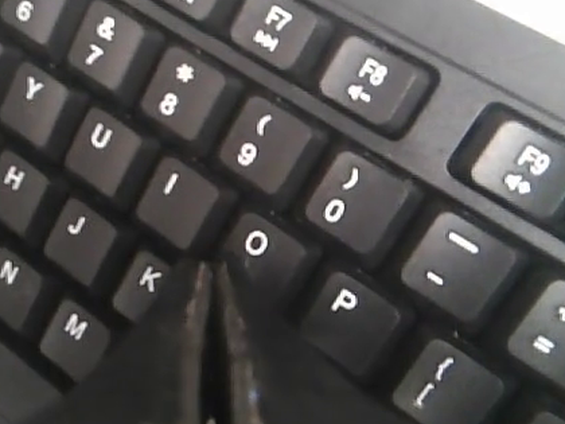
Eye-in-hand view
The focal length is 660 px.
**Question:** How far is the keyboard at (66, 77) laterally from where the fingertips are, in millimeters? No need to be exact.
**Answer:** left by 30 mm

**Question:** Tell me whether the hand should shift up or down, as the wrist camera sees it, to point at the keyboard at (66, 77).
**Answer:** up

